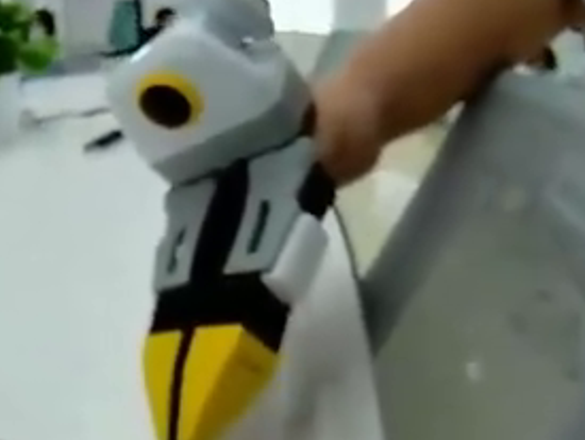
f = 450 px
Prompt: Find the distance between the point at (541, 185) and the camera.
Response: 8.8 in from the camera.

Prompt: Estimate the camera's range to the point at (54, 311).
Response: I'd estimate 10.7 in.

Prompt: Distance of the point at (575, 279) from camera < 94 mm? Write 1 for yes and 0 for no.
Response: 0

